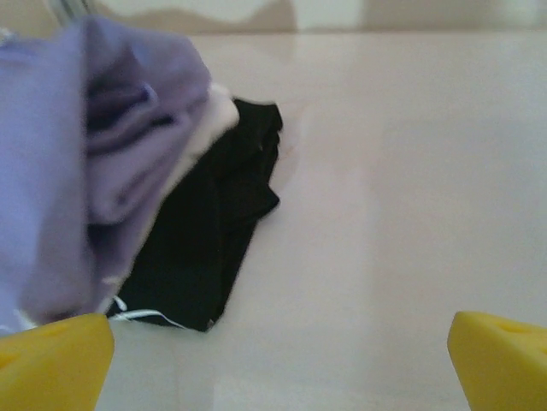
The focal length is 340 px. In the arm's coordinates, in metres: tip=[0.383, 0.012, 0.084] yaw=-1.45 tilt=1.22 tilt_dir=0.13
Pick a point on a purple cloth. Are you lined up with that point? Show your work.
Purple cloth: at (74, 80)
Spot straight below the gripper: (287, 400)
Offset right in the image ≈ -0.059 m
Offset up in the image ≈ 0.059 m
Image right, in the arm's axes = (cos(yaw), sin(yaw)) = (cos(-1.45), sin(-1.45)) = (0.121, -0.993)
Image up, in the arm's axes = (-sin(yaw), cos(yaw)) = (0.993, 0.121)
Move = offset right · image right + offset up · image up = -0.059 · (0.121, -0.993) + 0.059 · (0.993, 0.121) = (0.051, 0.066) m
Target = tip + move = (0.383, 0.012) + (0.051, 0.066) = (0.434, 0.078) m
Length of the move = √(0.051² + 0.066²) = 0.083 m
Lined up (within 0.02 m)? 0.083 ≥ 0.02, so no
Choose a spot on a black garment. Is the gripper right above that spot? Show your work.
Black garment: at (186, 265)
Spot straight below the gripper: (287, 400)
Offset right in the image ≈ -0.043 m
Offset up in the image ≈ 0.049 m
Image right, in the arm's axes = (cos(yaw), sin(yaw)) = (cos(-1.45), sin(-1.45)) = (0.121, -0.993)
Image up, in the arm's axes = (-sin(yaw), cos(yaw)) = (0.993, 0.121)
Move = offset right · image right + offset up · image up = -0.043 · (0.121, -0.993) + 0.049 · (0.993, 0.121) = (0.043, 0.049) m
Target = tip + move = (0.383, 0.012) + (0.043, 0.049) = (0.426, 0.061) m
Length of the move = √(0.043² + 0.049²) = 0.065 m
Lined up (within 0.02 m)? 0.065 ≥ 0.02, so no
